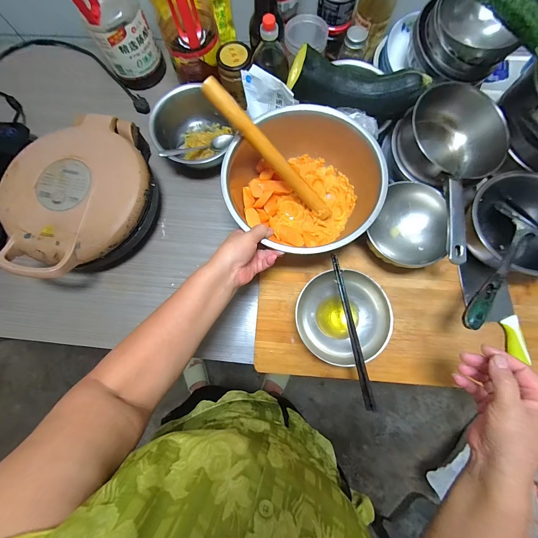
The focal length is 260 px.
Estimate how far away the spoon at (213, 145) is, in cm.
55.0
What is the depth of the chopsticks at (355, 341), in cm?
40.7
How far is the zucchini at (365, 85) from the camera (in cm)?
46.4
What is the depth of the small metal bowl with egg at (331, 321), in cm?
44.9
